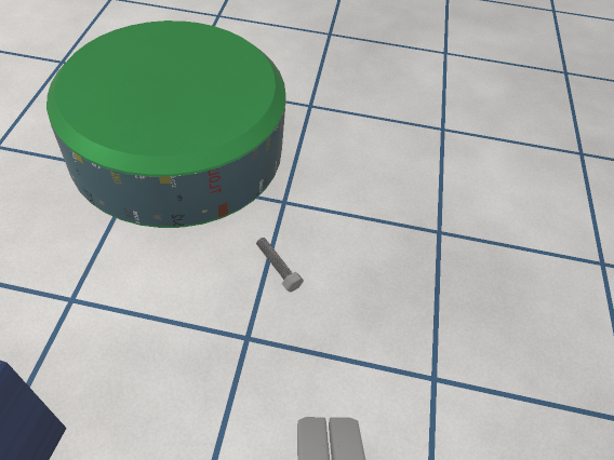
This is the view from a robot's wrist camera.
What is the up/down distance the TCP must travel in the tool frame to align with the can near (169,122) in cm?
Up: 5.4 cm
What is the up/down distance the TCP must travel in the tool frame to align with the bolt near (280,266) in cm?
Up: 1.0 cm
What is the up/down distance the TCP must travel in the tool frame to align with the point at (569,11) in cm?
Up: 8.3 cm
